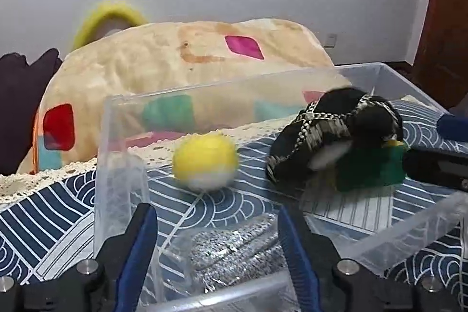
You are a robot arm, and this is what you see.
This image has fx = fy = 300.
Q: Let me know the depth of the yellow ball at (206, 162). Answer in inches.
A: 8.2 in
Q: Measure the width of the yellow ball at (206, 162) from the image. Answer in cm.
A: 4.9 cm
